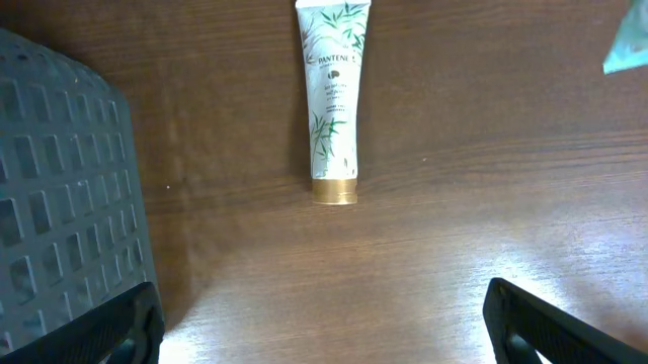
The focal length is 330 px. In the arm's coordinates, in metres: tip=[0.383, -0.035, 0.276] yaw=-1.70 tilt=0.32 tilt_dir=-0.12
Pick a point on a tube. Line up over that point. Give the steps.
Tube: pixel (331, 18)
Going straight down, the gripper lands at: (325, 184)
Offset right in the picture ≈ 0.005 m
Offset up in the picture ≈ 0.166 m
Picture right, in the arm's axes = (cos(yaw), sin(yaw)) = (cos(-1.70), sin(-1.70)) = (-0.129, -0.992)
Picture up, in the arm's axes = (-sin(yaw), cos(yaw)) = (0.992, -0.129)
Move = offset right · picture right + offset up · picture up = 0.005 · (-0.129, -0.992) + 0.166 · (0.992, -0.129) = (0.164, -0.026) m
Goal = tip + move = (0.383, -0.035) + (0.164, -0.026) = (0.547, -0.061) m
Distance to move = √(0.164² + (-0.026)²) = 0.166 m
Lined up before moving (within 0.02 m)? 0.166 ≥ 0.02, so no
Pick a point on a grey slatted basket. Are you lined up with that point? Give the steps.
Grey slatted basket: pixel (75, 244)
Going straight down, the gripper lands at: (325, 184)
Offset right in the picture ≈ -0.186 m
Offset up in the picture ≈ -0.034 m
Picture right, in the arm's axes = (cos(yaw), sin(yaw)) = (cos(-1.70), sin(-1.70)) = (-0.129, -0.992)
Picture up, in the arm's axes = (-sin(yaw), cos(yaw)) = (0.992, -0.129)
Move = offset right · picture right + offset up · picture up = -0.186 · (-0.129, -0.992) + (-0.034) · (0.992, -0.129) = (-0.010, 0.189) m
Goal = tip + move = (0.383, -0.035) + (-0.010, 0.189) = (0.373, 0.154) m
Distance to move = √((-0.010)² + 0.189²) = 0.189 m
Lined up (within 0.02 m)? 0.189 ≥ 0.02, so no
